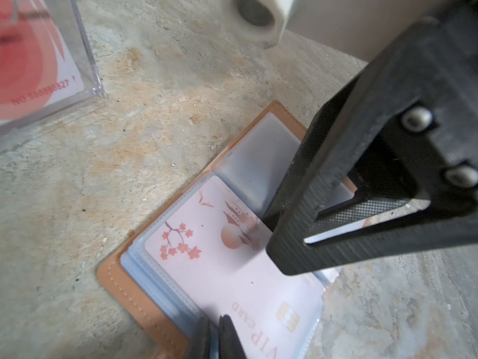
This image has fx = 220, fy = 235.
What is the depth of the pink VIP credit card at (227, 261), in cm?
11.1
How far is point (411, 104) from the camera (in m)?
0.07
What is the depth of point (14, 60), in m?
0.10
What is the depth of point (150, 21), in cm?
16.7
